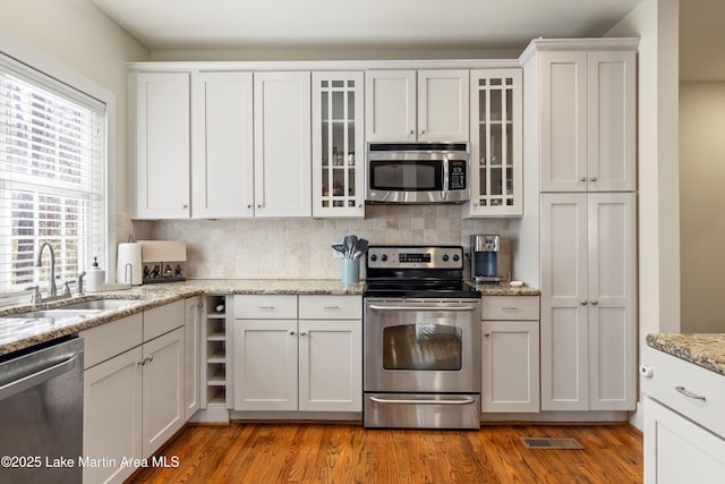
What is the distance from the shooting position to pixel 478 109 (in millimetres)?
2967

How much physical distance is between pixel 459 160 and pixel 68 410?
2.51 m

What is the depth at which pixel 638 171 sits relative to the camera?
8.78 ft

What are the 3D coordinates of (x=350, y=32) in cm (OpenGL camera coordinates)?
(-8, 147, -300)

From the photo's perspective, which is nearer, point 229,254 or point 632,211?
point 632,211

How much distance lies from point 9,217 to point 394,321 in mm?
2094

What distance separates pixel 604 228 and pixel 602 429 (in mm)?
1272

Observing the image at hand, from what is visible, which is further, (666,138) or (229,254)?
(229,254)

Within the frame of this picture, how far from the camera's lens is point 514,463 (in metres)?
2.30

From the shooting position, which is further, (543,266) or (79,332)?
(543,266)

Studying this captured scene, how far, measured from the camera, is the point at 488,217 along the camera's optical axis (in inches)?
118

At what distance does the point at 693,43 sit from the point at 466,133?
2040 mm

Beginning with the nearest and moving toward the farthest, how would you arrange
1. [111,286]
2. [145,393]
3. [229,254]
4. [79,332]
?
[79,332], [145,393], [111,286], [229,254]

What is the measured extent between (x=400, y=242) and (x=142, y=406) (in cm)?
201

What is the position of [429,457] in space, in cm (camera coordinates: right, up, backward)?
(37, -118, -235)

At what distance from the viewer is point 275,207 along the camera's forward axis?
119 inches

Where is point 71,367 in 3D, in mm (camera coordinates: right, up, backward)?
(-1037, -449, -1522)

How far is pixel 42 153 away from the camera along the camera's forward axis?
2.26m

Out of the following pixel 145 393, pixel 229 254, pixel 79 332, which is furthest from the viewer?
pixel 229 254

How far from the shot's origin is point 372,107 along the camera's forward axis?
2.98 meters

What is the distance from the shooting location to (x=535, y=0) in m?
2.60

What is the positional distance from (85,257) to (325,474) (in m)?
1.94

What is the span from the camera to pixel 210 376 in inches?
112
